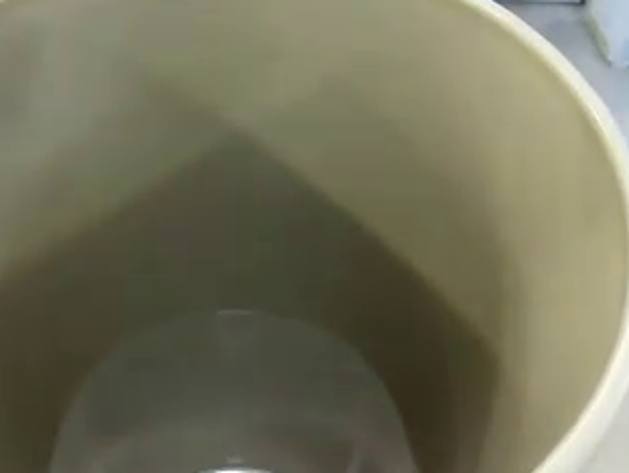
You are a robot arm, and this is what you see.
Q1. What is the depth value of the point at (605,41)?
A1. About 209 centimetres from the camera.

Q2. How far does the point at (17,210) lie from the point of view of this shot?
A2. Looks like 11 centimetres.

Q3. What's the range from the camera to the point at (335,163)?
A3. Its depth is about 13 centimetres.

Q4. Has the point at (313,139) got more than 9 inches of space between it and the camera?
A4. nope

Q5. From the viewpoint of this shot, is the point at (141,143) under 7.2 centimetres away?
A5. nope

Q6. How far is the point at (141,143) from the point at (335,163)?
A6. Straight line: 3 centimetres.

